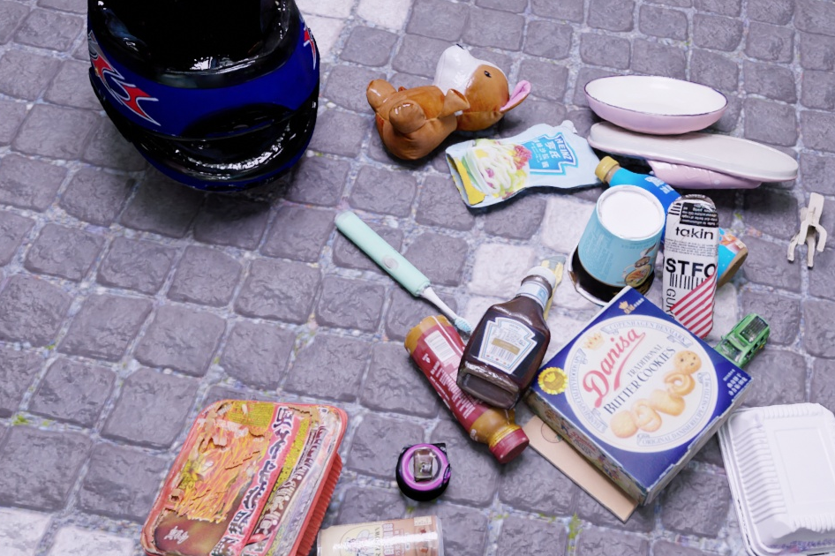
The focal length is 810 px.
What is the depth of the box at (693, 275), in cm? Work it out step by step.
Edges: (701, 194), (696, 335)
Real size ≈ 16.3 cm
Apparent size = √((701 − 696)² + (335 − 194)²) = 141 px
Depth = focal length × real size ÷ apparent size = 810 × 16.3 ÷ 141 = 93.6 cm
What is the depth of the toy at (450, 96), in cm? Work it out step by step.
Edges: (383, 145), (529, 82)
Real size ≈ 20.4 cm
Apparent size = √((529 − 383)² + (145 − 82)²) = 159 px
Depth = focal length × real size ÷ apparent size = 810 × 20.4 ÷ 159 = 103.9 cm
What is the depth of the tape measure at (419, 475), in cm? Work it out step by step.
Edges: (423, 443), (423, 501)
Real size ≈ 6.0 cm
Apparent size = 501 − 443 = 58 px
Depth = focal length × real size ÷ apparent size = 810 × 6.0 ÷ 58 = 83.8 cm
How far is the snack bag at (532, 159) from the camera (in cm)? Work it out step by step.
Edges: (452, 178), (593, 150)
Real size ≈ 18.7 cm
Apparent size = √((593 − 452)² + (178 − 150)²) = 144 px
Depth = focal length × real size ÷ apparent size = 810 × 18.7 ÷ 144 = 105.2 cm
